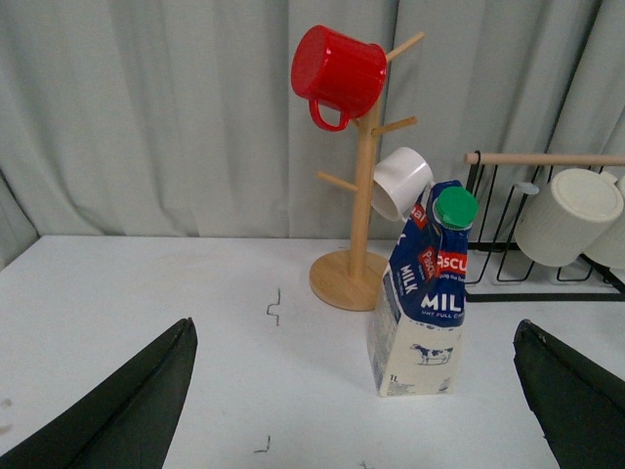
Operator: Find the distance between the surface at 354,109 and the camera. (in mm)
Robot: 380 millimeters
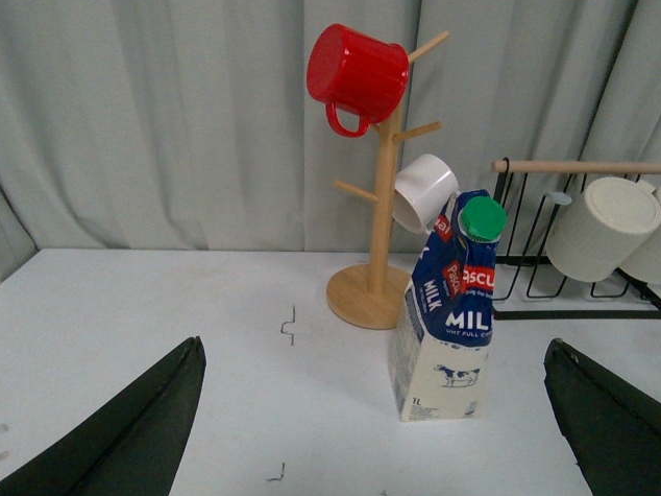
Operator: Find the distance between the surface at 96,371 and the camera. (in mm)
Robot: 422 millimeters
